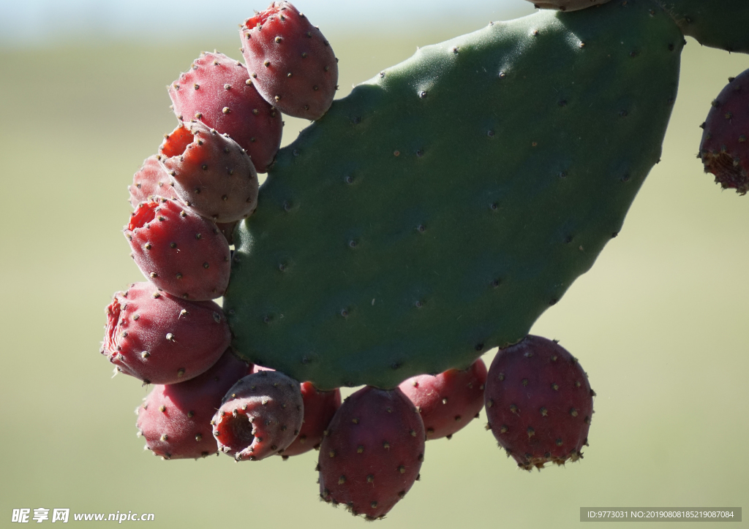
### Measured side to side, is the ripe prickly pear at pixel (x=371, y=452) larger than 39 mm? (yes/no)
Yes.

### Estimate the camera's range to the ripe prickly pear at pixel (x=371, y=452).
53.3 cm.

